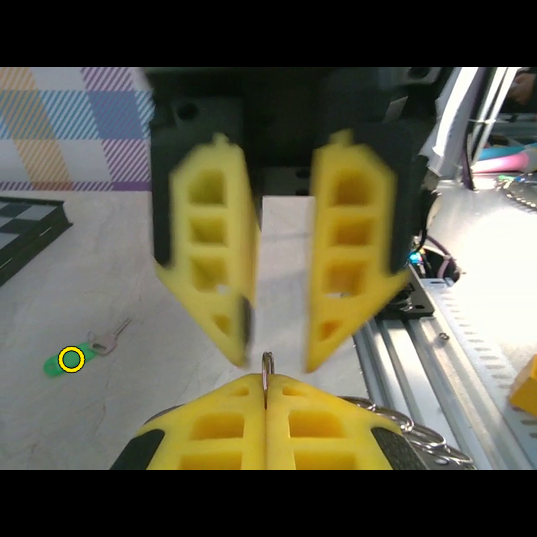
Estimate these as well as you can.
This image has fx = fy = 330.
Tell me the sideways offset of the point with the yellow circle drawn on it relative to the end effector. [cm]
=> 19.0 centimetres to the left, roughly.
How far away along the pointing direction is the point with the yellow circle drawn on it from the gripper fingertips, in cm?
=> 18.3 centimetres more.
